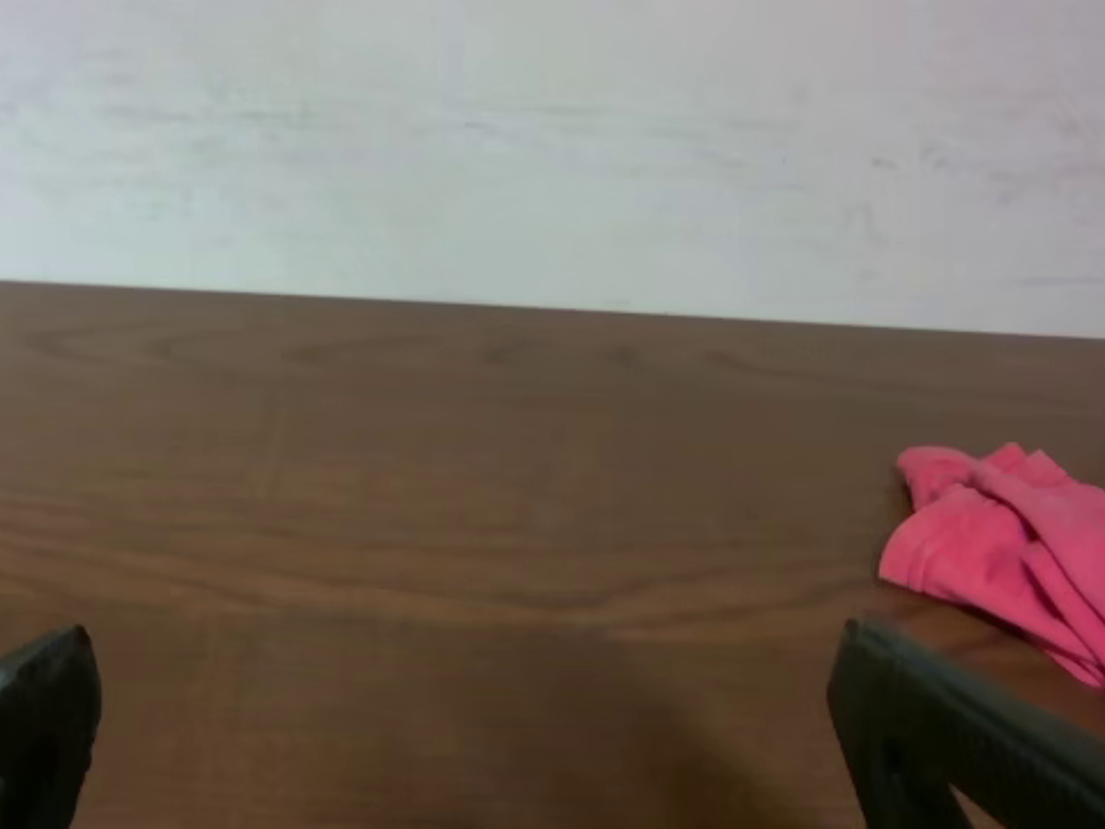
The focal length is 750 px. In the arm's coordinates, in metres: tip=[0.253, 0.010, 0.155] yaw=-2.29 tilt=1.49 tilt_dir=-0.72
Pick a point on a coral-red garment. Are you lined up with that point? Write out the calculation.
Coral-red garment: pixel (1020, 544)
Spot straight below the gripper: below the picture
Offset right in the picture ≈ 0.256 m
Offset up in the picture ≈ 0.199 m
Picture right, in the arm's axes = (cos(yaw), sin(yaw)) = (cos(-2.29), sin(-2.29)) = (-0.659, -0.752)
Picture up, in the arm's axes = (-sin(yaw), cos(yaw)) = (0.752, -0.659)
Move = offset right · picture right + offset up · picture up = 0.256 · (-0.659, -0.752) + 0.199 · (0.752, -0.659) = (-0.019, -0.324) m
New position = tip + move = (0.253, 0.010) + (-0.019, -0.324) = (0.234, -0.314) m
Length of the move = √((-0.019)² + (-0.324)²) = 0.325 m
Lined up (within 0.02 m)? 0.325 ≥ 0.02, so no
